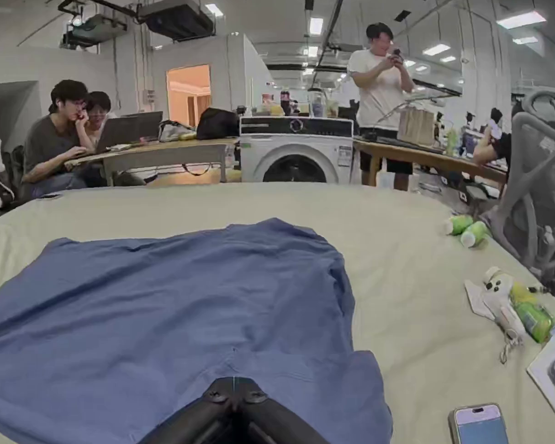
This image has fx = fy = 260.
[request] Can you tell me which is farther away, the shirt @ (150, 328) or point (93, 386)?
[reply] the shirt @ (150, 328)
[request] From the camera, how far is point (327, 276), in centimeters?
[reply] 35.9 cm
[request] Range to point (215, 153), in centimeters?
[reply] 129.9 cm
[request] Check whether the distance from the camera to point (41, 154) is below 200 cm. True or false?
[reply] true
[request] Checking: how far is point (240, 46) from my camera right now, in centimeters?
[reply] 525.5 cm
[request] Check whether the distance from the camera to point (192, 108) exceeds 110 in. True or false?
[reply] true
